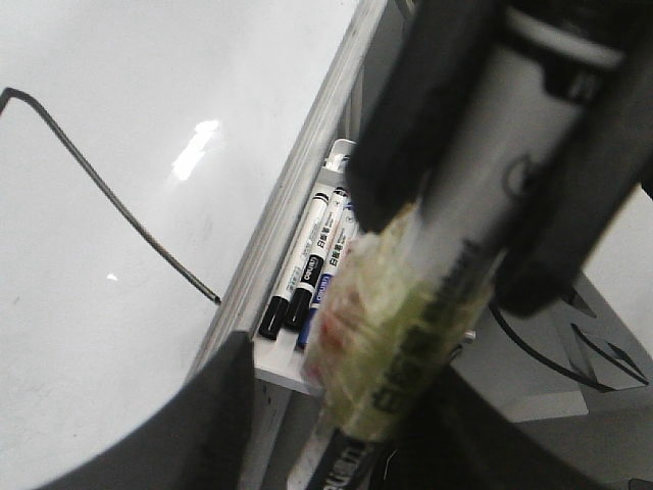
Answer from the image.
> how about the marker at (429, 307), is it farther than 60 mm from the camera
yes
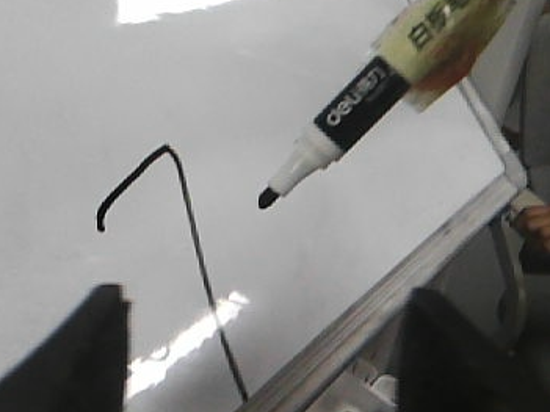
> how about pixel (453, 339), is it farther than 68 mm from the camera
yes
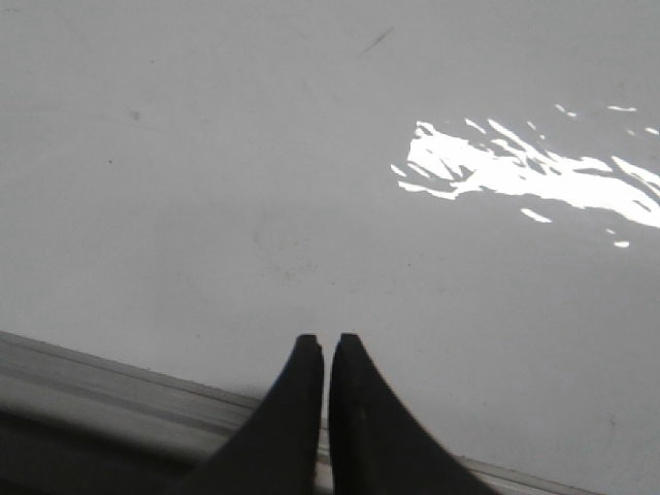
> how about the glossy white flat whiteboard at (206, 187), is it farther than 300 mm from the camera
no
